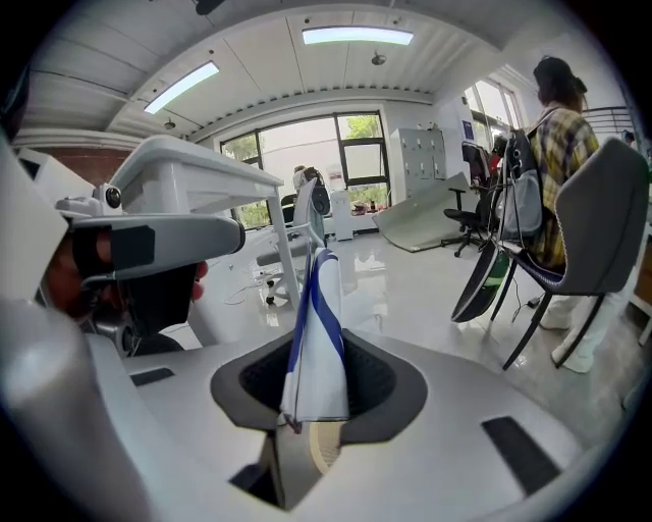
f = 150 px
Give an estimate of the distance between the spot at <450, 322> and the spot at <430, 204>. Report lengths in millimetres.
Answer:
Roughly 2193 millimetres in a straight line.
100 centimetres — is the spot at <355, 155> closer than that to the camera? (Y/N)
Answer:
N
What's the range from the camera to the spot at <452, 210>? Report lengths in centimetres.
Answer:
The spot at <452, 210> sits about 153.1 centimetres away.
